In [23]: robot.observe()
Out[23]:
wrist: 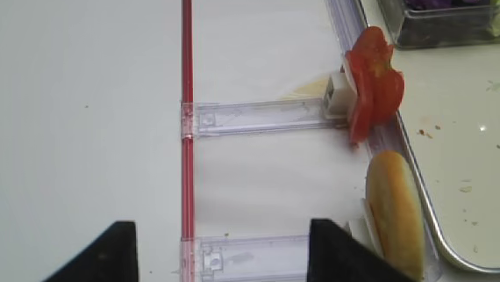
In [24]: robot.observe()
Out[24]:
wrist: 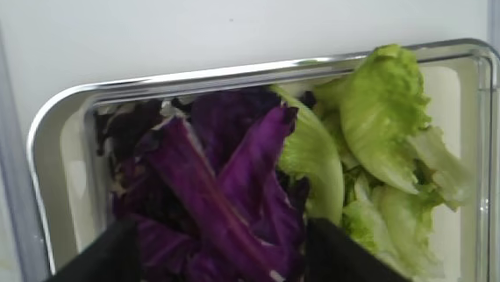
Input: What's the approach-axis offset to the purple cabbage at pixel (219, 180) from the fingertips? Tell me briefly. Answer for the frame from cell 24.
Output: Roughly 0.079 m ahead of the tips.
